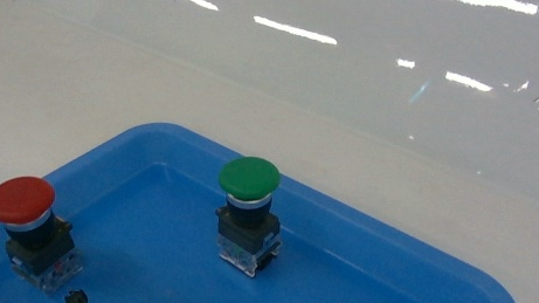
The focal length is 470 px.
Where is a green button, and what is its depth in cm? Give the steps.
Location: (247, 178)
Edges: (219, 178), (280, 178)
Size in pixels = 280 - 219 = 61 px
Actual size ≈ 3.7 cm
Distance from the camera = focal length × actual size / size in pixels = 470 × 3.7 / 61 = 28.5 cm
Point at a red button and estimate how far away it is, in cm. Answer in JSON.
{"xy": [20, 199], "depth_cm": 27.3}
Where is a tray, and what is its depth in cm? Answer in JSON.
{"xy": [356, 293], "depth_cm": 31.4}
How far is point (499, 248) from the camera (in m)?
0.349
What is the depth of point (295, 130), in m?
0.476
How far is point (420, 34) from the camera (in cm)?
42.7
